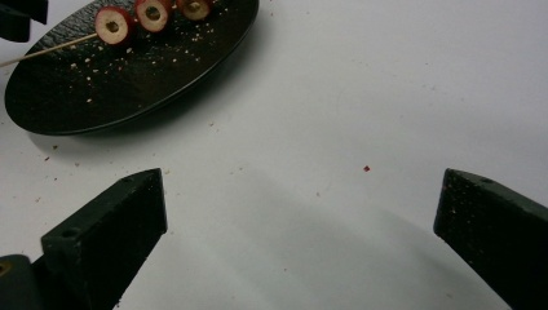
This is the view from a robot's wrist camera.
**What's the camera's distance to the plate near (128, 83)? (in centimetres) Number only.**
20.5

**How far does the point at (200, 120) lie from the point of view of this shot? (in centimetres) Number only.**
18.0

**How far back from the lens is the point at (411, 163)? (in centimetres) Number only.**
13.0

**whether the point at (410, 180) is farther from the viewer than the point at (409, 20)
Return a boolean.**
False

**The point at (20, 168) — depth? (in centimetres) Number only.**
19.2

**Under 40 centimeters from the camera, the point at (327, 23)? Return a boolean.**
True

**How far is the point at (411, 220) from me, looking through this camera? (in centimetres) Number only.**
11.6

